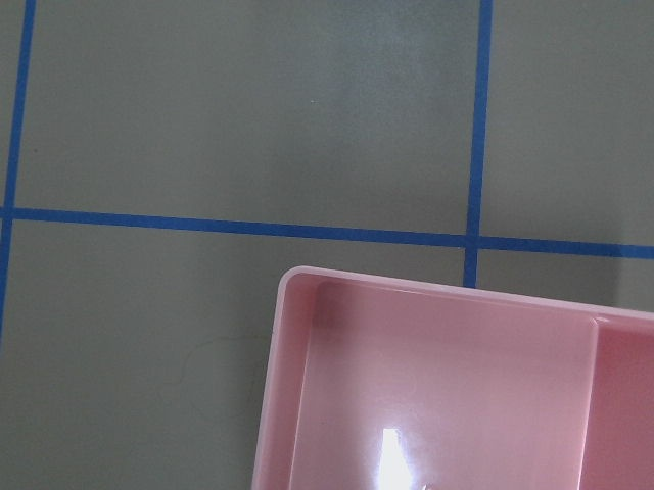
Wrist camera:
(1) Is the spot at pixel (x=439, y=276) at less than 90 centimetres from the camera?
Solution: Yep
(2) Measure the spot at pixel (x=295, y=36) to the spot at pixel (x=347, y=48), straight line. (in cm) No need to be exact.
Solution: 5 centimetres
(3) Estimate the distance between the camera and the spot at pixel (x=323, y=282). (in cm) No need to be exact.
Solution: 39 centimetres
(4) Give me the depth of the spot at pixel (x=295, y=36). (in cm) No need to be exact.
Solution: 40 centimetres
